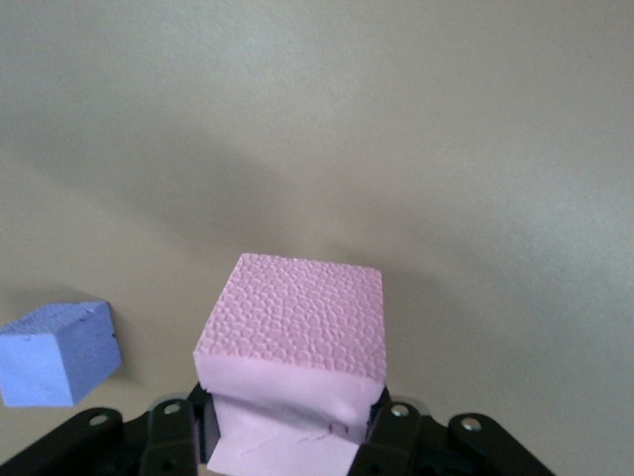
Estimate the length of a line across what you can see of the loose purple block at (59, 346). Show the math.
Real size ≈ 8.3 cm
Endpoints: (57, 304), (62, 406)
Apparent size = √((62 − 57)² + (406 − 304)²) = 102 px
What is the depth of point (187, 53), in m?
0.264
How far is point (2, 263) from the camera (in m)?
0.326
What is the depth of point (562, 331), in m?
0.287
